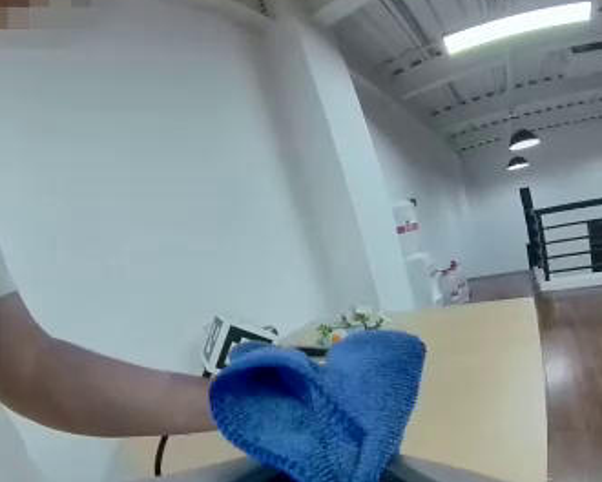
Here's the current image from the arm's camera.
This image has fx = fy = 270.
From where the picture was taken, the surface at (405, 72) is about 3.17 m away.
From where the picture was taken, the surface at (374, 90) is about 2.83 m away.
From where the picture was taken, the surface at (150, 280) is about 0.91 m away.
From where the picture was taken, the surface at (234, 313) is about 1.10 m away.
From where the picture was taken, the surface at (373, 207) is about 1.64 m away.
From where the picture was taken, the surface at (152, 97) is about 1.09 m away.
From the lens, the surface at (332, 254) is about 1.55 m away.
